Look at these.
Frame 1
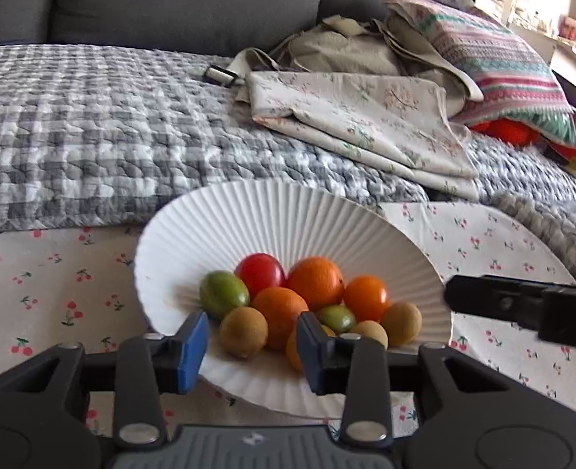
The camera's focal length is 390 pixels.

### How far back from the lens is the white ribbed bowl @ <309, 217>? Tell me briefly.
Depth: 32.5 centimetres.

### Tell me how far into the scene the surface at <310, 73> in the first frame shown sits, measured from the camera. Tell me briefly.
The camera is 55.2 centimetres from the surface at <310, 73> in the first frame shown.

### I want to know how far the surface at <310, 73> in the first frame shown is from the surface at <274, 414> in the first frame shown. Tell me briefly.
Roughly 49.4 centimetres.

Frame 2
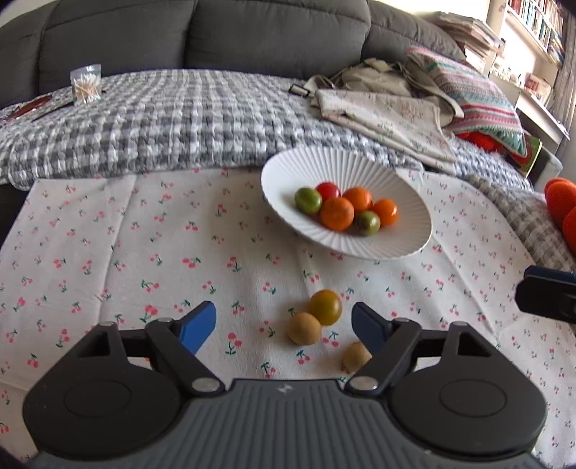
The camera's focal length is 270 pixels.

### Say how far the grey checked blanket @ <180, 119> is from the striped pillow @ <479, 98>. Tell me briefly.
Roughly 74.9 centimetres.

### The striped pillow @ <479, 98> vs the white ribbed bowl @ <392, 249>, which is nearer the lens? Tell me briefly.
Looks like the white ribbed bowl.

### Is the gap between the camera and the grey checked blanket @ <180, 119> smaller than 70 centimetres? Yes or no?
yes

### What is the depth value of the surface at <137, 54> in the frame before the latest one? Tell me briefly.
Somewhere near 60.5 centimetres.

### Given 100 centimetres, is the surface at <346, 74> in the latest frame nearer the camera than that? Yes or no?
yes

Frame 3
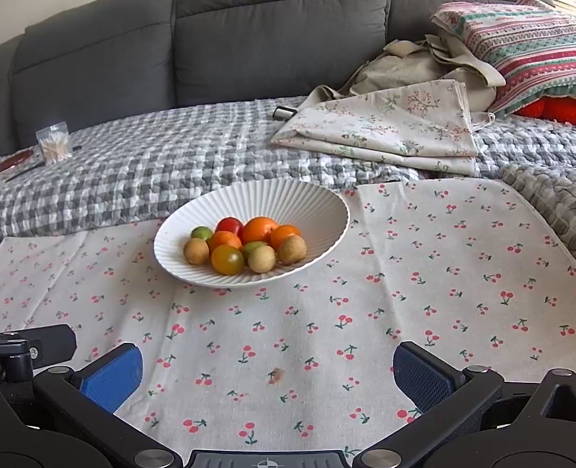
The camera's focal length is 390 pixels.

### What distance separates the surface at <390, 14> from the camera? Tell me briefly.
88.6 centimetres or so.

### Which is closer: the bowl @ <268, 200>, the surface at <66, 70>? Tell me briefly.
The bowl @ <268, 200>, it seems.

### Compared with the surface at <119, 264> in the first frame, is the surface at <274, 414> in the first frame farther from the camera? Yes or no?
no

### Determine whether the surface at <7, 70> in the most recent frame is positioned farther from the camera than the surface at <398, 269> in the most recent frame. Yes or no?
yes

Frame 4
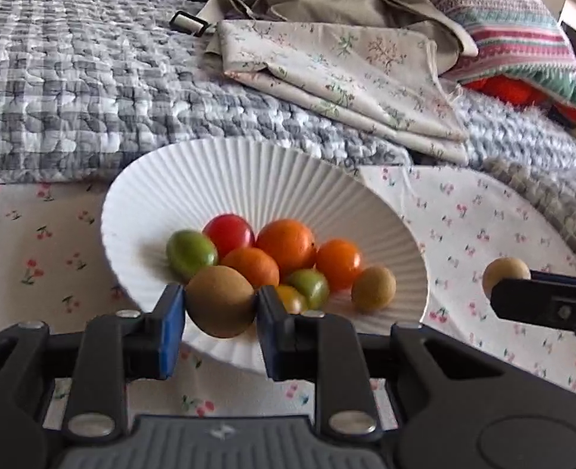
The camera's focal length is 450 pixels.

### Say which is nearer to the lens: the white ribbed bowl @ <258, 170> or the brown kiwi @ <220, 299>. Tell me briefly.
Pretty sure it's the brown kiwi.

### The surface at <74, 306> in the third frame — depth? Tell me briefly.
Around 39.5 centimetres.

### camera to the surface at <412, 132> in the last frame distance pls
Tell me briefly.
Approximately 48.4 centimetres.

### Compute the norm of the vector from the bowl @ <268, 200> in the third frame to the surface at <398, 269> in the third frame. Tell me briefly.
Close to 19.1 centimetres.

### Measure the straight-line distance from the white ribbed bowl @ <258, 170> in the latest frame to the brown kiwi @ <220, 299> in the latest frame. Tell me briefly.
Approximately 22.0 centimetres.

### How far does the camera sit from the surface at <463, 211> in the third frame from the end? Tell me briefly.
Depth: 38.9 centimetres.

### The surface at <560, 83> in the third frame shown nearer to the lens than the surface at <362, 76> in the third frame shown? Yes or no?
yes

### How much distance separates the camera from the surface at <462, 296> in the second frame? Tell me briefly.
It's about 26.7 centimetres away.

